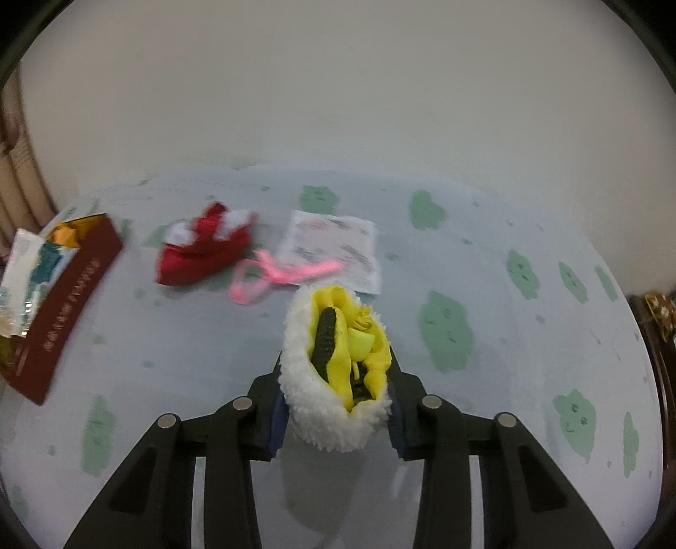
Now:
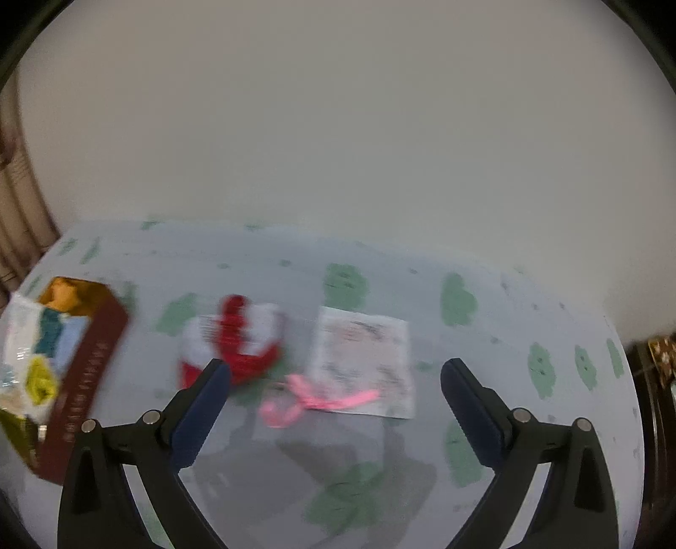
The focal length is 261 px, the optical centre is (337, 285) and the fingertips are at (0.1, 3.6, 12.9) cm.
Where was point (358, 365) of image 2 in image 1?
[323, 246]
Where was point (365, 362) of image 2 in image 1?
[330, 244]
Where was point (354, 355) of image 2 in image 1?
[320, 239]
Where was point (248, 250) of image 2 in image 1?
[232, 184]
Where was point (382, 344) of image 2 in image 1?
[348, 231]
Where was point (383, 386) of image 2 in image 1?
[347, 261]
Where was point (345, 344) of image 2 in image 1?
[312, 232]
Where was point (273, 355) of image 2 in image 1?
[246, 246]
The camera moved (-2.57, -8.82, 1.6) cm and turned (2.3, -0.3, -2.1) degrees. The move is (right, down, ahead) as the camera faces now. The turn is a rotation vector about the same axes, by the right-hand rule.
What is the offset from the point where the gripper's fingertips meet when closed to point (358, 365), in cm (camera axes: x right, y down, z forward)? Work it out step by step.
In image 1: (323, 246)
Lens distortion: small
Corrected for the turn = (323, 246) rotated by (-2.3, 0.3, 2.1) degrees = (326, 256)
Parallax in y = 256 - 365 = -109 px
Pixels from centre = 256 - 285 = -29 px
Depth = (focal length × move down - pixels from centre × move ahead) / parallax = (261 × (-8.82) - (-29) × 1.6) / (-109) = (-2302.02 - (-46.4)) / (-109) = -2255.62 / (-109) = 20.7 cm
Right of the camera ≈ 1.7 cm
Down from the camera ≈ 6.6 cm
From the fingertips = (right, down, depth) - fingertips = (1.7, 6.6, 20.7) - (0.1, 3.6, 12.9) = (1.6, 3.0, 7.8) cm
Between the fingers? no
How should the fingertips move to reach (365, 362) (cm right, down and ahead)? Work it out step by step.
In image 1: (330, 244)
Lens distortion: small
Corrected for the turn = (330, 244) rotated by (-2.3, 0.3, 2.1) degrees = (333, 254)
Parallax in y = 254 - 362 = -108 px
Pixels from centre = 254 - 285 = -31 px
Depth = (focal length × move down - pixels from centre × move ahead) / parallax = (261 × (-8.82) - (-31) × 1.6) / (-108) = (-2302.02 - (-49.6)) / (-108) = -2252.42 / (-108) = 20.9 cm
Right of the camera ≈ 2.3 cm
Down from the camera ≈ 6.4 cm
From the fingertips = (right, down, depth) - fingertips = (2.3, 6.4, 20.9) - (0.1, 3.6, 12.9) = (2.2, 2.8, 8.0) cm
Between the fingers? no
